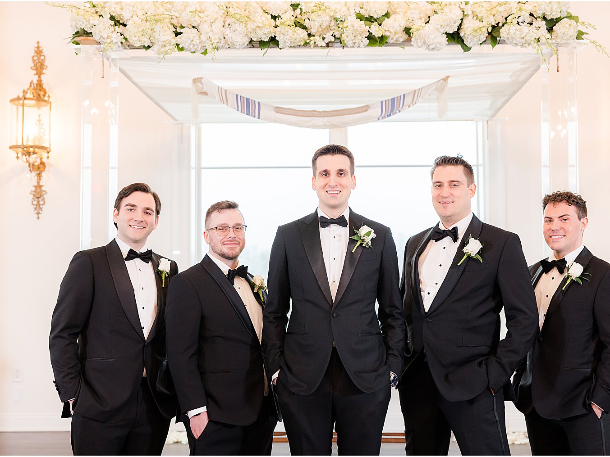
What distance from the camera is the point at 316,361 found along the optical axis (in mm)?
2505

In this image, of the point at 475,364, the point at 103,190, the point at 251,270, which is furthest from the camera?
the point at 251,270

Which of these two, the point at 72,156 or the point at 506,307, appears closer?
the point at 506,307

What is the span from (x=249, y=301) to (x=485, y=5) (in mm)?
2232

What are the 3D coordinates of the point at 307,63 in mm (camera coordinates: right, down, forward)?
(16, -1108, 3573)

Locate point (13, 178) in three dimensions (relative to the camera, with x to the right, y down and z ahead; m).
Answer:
(-2.77, -0.48, 5.11)

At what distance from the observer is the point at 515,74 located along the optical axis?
3.70m

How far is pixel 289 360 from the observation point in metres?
2.56

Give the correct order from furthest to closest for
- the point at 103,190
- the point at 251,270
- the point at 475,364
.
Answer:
the point at 251,270, the point at 103,190, the point at 475,364

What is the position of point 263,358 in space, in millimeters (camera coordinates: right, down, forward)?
(-216, 671, 2755)

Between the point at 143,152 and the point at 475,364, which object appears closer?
the point at 475,364

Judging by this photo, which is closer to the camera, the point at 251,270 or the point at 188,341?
the point at 188,341

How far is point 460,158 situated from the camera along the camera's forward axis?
2.76 m

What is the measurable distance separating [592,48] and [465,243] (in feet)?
11.4

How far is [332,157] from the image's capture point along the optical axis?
2664 mm

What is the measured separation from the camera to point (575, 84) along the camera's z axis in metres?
3.28

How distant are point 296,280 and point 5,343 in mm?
3738

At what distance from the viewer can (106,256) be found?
9.24ft

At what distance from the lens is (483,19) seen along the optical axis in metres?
3.17

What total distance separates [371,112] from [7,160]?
3538 millimetres

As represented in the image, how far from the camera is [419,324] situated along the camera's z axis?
2.67 m

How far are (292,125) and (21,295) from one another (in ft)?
10.1

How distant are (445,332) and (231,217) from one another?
4.04ft
